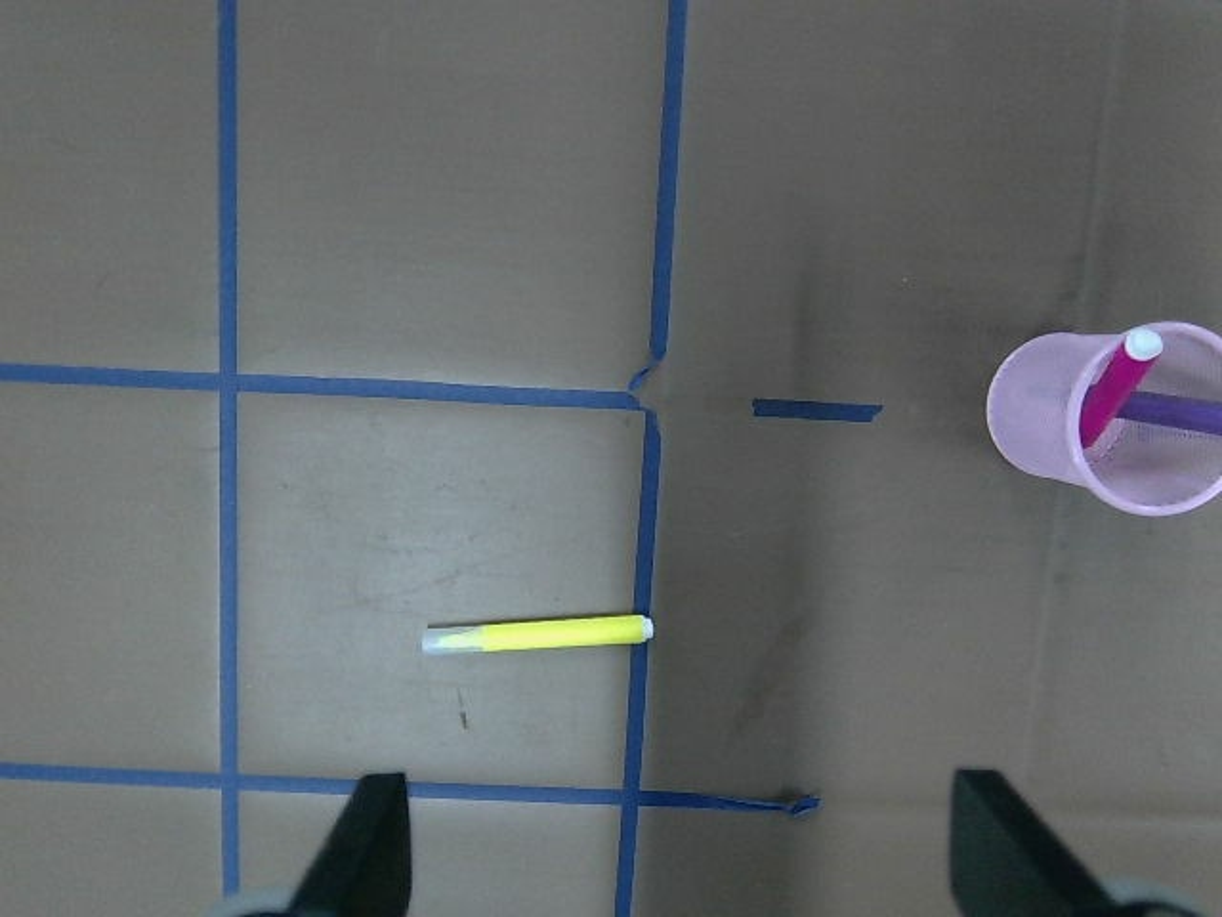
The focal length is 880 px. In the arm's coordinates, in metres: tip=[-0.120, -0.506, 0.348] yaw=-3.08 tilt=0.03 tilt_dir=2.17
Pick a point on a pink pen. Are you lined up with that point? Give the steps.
Pink pen: at (1138, 352)
Where the gripper would land: (628, 482)
Error right in the picture ≈ 0.223 m
Error up in the picture ≈ 0.073 m
Picture right, in the arm's axes = (cos(yaw), sin(yaw)) = (cos(-3.08), sin(-3.08)) = (-0.998, -0.062)
Picture up, in the arm's axes = (-sin(yaw), cos(yaw)) = (0.062, -0.998)
Move = error right · picture right + error up · picture up = 0.223 · (-0.998, -0.062) + 0.073 · (0.062, -0.998) = (-0.218, -0.087) m
Goal = tip + move = (-0.120, -0.506) + (-0.218, -0.087) = (-0.338, -0.593) m
Length of the move = √((-0.218)² + (-0.087)²) = 0.235 m
Lined up (within 0.02 m)? 0.235 ≥ 0.02, so no
